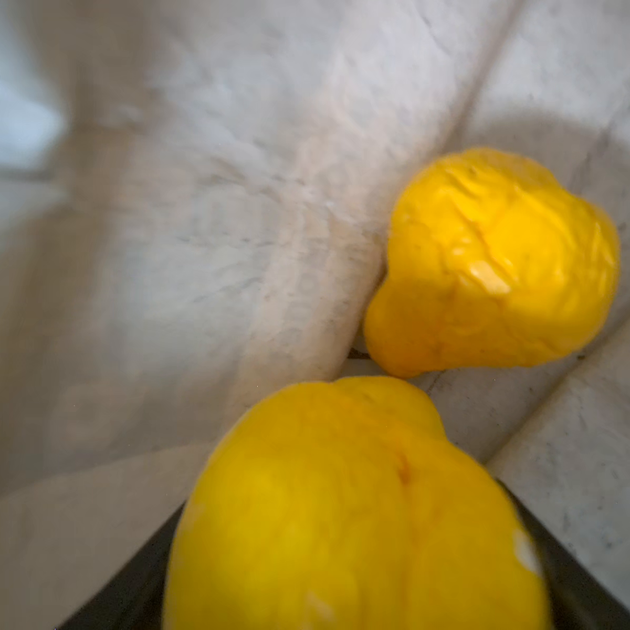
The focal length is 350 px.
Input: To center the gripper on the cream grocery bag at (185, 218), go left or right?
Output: Looks like left.
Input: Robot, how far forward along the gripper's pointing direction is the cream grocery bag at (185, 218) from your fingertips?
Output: Around 0.8in forward.
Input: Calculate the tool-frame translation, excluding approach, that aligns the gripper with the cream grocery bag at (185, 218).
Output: You'd move 1.4in left and 2.6in up.
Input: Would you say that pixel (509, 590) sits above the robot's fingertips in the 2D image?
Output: No.
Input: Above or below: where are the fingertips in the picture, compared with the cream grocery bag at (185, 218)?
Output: In the picture, the fingertips are below the cream grocery bag at (185, 218).
